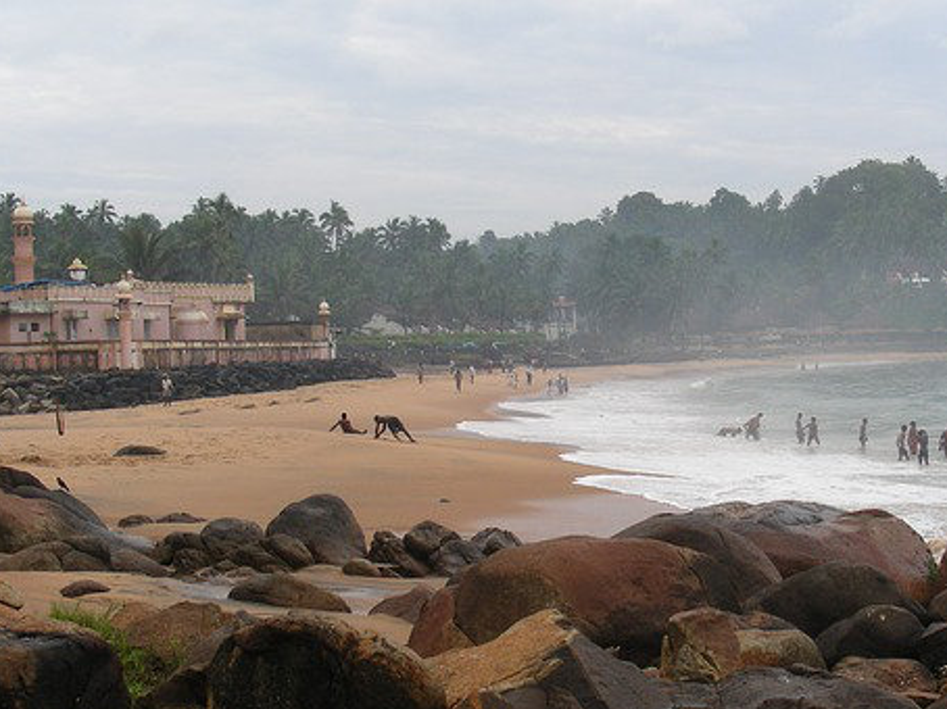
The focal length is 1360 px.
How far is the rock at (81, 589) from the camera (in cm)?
1039.8
